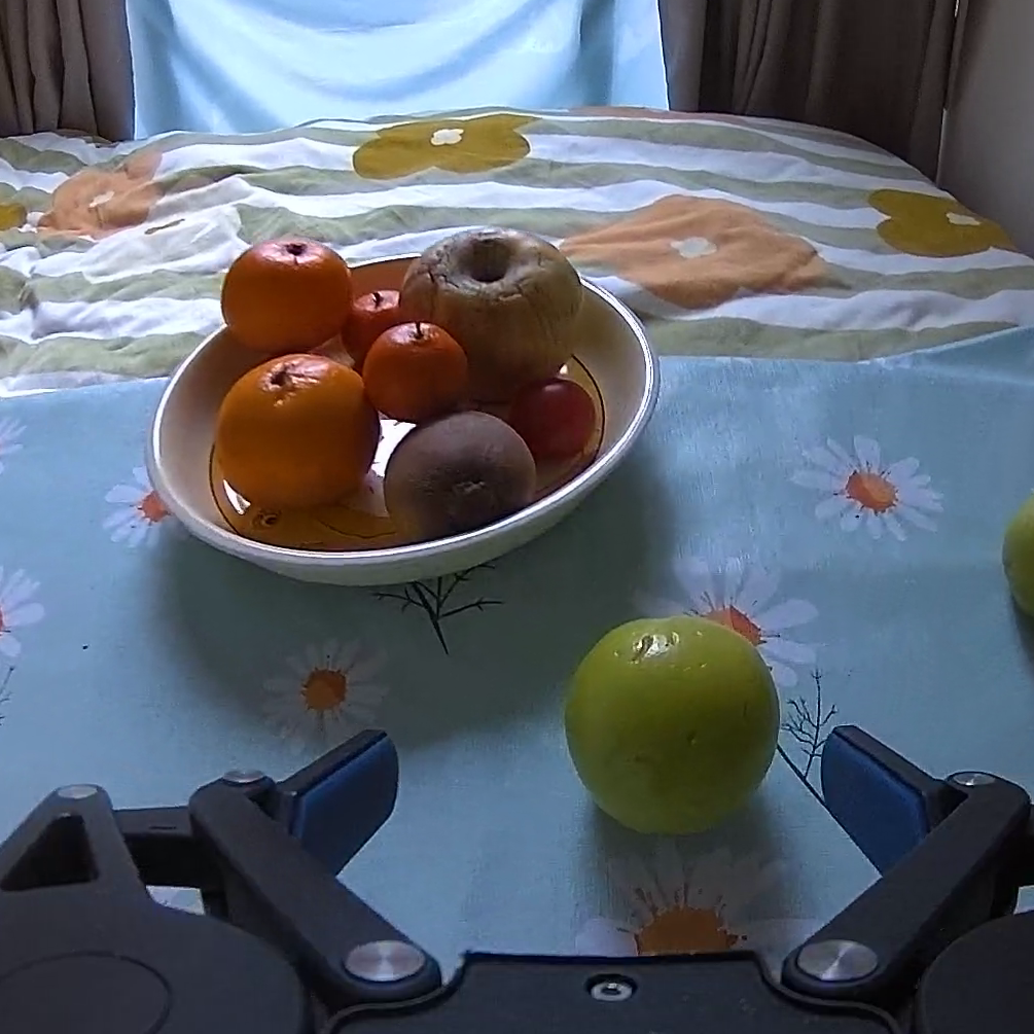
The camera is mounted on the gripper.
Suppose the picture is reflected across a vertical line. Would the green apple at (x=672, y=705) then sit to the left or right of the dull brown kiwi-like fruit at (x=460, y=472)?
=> left
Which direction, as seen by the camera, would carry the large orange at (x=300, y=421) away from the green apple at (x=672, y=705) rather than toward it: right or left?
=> left
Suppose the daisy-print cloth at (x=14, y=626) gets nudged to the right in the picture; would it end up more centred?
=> yes
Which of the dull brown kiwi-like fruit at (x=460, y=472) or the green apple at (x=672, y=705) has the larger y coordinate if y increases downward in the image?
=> the green apple
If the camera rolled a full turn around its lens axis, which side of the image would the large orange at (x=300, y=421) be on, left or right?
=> left
